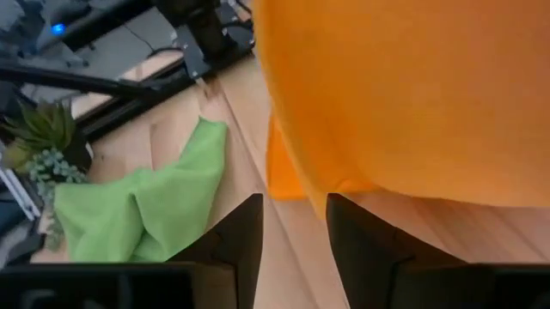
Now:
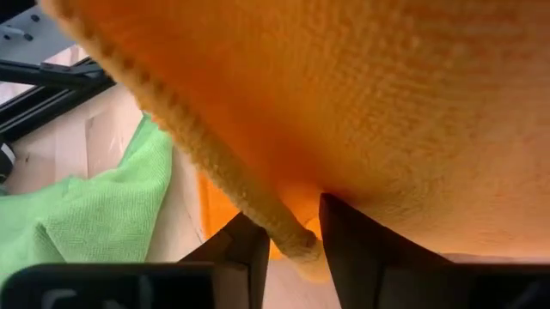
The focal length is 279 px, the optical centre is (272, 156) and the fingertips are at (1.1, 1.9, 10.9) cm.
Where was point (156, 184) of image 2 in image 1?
[214, 170]
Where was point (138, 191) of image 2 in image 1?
[200, 175]
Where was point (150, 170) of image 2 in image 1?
[208, 160]
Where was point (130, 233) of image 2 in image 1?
[194, 206]
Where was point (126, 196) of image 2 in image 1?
[191, 178]
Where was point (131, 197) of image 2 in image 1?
[195, 180]
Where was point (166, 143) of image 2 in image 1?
[219, 141]
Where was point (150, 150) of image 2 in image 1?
[208, 145]
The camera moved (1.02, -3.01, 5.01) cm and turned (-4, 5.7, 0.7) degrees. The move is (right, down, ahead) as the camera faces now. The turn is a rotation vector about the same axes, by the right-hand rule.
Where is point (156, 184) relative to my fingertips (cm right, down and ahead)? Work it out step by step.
Match in image 1: (214, 170)
Lens distortion: small
Without the rotation = (214, 170) rotated by (4, -5.7, -0.7) degrees = (184, 152)
Disparity in y = 152 - 184 = -32 px
Pixels from centre = 152 - 156 = -4 px
Depth = (focal length * move down - pixels from centre * move ahead) / disparity = (279 * (-3.01) - (-4) * 5.01) / (-32) = (-839.79 - (-20.04)) / (-32) = -819.75 / (-32) = 25.6 cm
Right of the camera = (x - centre x) * depth / focal length = (156 - 272) * 25.6 / 279 = -10.6 cm
Down from the camera = (y - centre y) * depth / focal length = (184 - 156) * 25.6 / 279 = 2.6 cm
From the fingertips = (right, down, depth) - fingertips = (-10.6, 2.6, 25.6) - (1.1, 1.9, 10.9) = (-11.7, 0.7, 14.7) cm
Is that point where the fingertips would close? no
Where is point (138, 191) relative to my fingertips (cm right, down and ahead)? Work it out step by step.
Match in image 1: (200, 175)
Lens distortion: small
Without the rotation = (200, 175) rotated by (4, -5.7, -0.7) degrees = (170, 157)
Disparity in y = 157 - 191 = -34 px
Pixels from centre = 157 - 156 = 1 px
Depth = (focal length * move down - pixels from centre * move ahead) / disparity = (279 * (-3.01) - 1 * 5.01) / (-34) = (-839.79 - 5.01) / (-34) = -844.8 / (-34) = 24.8 cm
Right of the camera = (x - centre x) * depth / focal length = (138 - 272) * 24.8 / 279 = -11.9 cm
Down from the camera = (y - centre y) * depth / focal length = (191 - 156) * 24.8 / 279 = 3.1 cm
From the fingertips = (right, down, depth) - fingertips = (-11.9, 3.1, 24.8) - (1.1, 1.9, 10.9) = (-13.0, 1.2, 13.9) cm
Is that point where the fingertips would close? no
